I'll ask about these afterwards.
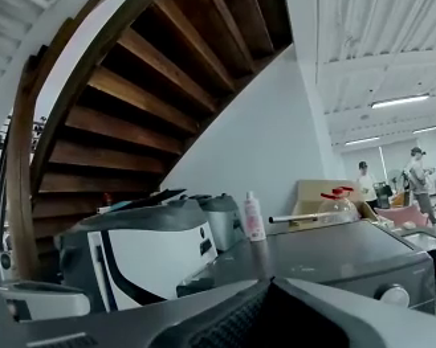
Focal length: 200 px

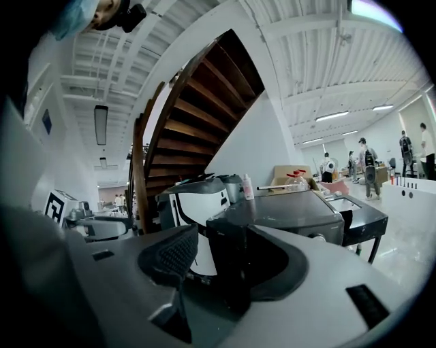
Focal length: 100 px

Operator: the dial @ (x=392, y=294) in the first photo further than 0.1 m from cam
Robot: yes
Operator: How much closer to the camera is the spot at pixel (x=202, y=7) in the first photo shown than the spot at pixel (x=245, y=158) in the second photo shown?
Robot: 0.74 m
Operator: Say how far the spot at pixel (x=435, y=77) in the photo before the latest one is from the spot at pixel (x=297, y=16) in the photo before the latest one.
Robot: 3.35 m
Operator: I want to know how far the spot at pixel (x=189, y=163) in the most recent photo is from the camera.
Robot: 1.87 m
